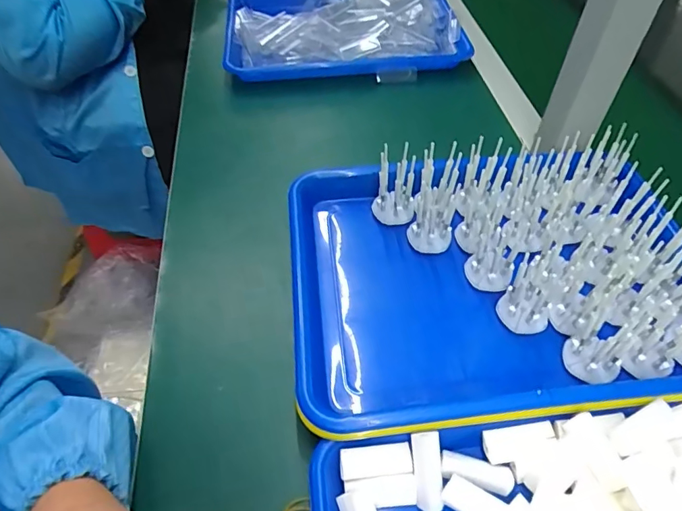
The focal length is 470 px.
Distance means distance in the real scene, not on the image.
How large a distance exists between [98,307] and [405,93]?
36.17 inches

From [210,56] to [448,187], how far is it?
20.14 inches

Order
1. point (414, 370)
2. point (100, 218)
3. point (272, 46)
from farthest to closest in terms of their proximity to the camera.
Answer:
point (100, 218)
point (272, 46)
point (414, 370)

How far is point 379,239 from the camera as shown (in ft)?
1.410

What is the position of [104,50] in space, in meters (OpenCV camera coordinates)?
(-0.425, -0.369, 0.849)

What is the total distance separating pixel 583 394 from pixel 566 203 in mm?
177

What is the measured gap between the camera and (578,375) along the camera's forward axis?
0.331 m

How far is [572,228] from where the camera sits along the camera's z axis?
15.88 inches

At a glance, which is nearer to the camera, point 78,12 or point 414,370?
point 414,370

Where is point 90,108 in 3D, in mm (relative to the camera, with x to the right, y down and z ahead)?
(-461, -272, 872)

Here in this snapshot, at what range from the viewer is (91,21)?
80.4cm

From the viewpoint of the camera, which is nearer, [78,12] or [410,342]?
[410,342]

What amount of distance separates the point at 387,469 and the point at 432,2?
0.684 metres

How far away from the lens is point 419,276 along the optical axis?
1.327 feet

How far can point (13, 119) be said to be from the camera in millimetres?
932

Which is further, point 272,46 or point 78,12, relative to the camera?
point 78,12

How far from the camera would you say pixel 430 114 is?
611 millimetres

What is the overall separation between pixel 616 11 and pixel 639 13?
0.021m

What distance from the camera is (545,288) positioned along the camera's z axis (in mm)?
373

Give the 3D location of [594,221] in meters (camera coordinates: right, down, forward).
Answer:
(0.220, -0.029, 0.399)

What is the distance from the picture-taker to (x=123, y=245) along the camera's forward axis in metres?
1.221

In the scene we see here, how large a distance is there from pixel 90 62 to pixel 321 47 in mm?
495

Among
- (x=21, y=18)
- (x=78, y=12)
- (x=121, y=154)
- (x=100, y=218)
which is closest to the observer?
(x=21, y=18)
